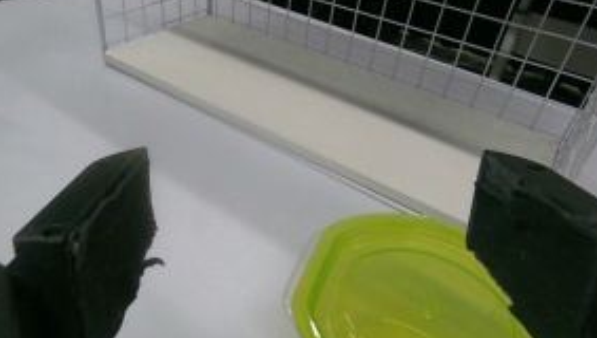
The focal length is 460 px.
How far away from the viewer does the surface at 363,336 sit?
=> 177mm
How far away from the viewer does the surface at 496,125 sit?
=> 409mm
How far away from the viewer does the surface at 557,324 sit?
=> 79mm
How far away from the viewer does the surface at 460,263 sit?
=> 203mm
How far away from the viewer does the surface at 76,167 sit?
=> 313mm
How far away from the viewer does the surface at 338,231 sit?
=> 211mm
